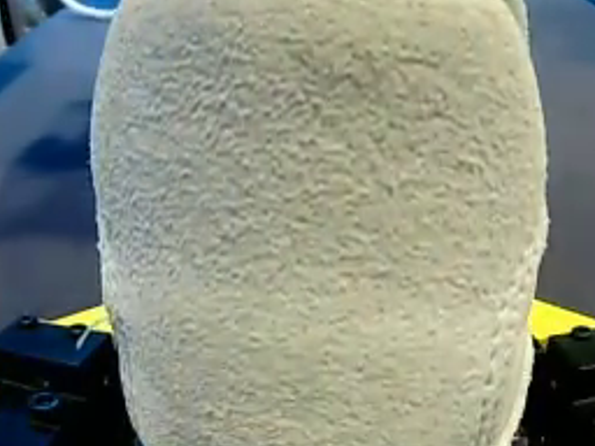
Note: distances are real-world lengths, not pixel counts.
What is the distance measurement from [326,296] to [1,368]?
0.06m

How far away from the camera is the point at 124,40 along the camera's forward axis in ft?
0.19

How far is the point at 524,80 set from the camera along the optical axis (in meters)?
0.05

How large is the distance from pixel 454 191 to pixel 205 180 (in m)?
0.03

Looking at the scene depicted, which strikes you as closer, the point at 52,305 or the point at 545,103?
the point at 52,305

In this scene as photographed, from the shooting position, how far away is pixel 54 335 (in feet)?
0.28

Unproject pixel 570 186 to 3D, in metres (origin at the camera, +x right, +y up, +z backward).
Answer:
(0.129, 0.012, -0.207)

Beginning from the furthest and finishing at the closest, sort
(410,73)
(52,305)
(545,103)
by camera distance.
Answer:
1. (545,103)
2. (52,305)
3. (410,73)

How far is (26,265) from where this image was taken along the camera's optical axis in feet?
0.61

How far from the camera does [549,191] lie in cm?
20.8

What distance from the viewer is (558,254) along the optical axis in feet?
0.58

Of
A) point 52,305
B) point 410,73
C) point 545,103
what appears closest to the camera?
point 410,73

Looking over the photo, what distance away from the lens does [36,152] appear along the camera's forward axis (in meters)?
0.26

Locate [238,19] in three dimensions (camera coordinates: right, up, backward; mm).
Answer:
(-7, 23, -52)

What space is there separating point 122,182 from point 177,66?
0.02 meters

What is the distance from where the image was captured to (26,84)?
0.34 m

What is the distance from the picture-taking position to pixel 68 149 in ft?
0.85

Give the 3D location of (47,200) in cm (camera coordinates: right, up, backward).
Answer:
(-12.4, 0.6, -22.2)

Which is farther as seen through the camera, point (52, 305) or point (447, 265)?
point (52, 305)

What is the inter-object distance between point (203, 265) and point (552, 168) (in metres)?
0.21

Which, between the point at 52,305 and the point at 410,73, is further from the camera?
the point at 52,305

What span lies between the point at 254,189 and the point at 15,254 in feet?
0.60

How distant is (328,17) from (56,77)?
363 millimetres
